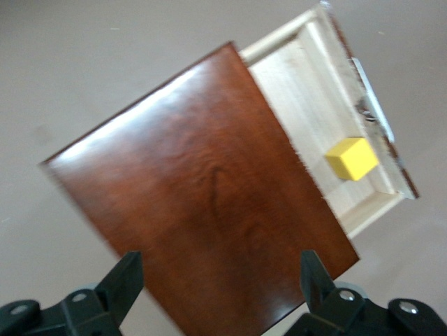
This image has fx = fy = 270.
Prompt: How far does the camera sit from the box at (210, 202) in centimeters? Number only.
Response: 33.4

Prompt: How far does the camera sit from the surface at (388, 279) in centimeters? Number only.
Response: 64.1

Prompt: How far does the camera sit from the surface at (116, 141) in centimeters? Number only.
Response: 30.7

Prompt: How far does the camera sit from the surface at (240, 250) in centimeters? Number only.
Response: 34.9

